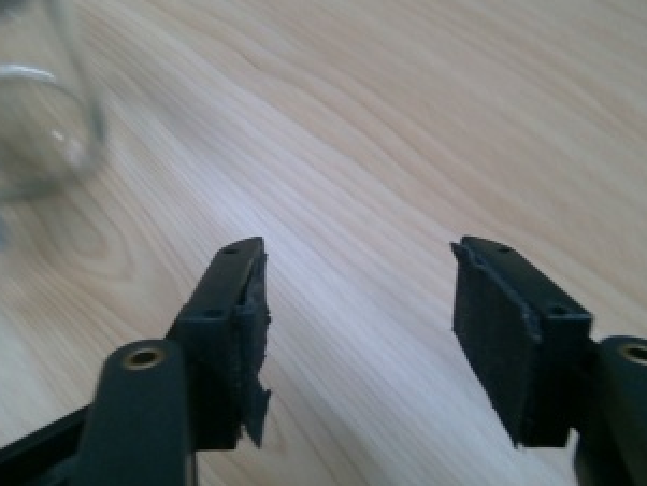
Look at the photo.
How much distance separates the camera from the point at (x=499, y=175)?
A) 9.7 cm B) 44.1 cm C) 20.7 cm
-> C)
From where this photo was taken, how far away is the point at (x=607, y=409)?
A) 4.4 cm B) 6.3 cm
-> B)
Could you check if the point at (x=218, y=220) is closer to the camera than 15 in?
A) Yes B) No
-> A)
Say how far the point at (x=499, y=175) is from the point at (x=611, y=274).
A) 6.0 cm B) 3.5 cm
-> A)
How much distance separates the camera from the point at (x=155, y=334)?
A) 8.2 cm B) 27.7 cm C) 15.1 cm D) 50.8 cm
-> C)
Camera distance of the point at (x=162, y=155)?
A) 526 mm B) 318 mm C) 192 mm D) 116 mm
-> C)
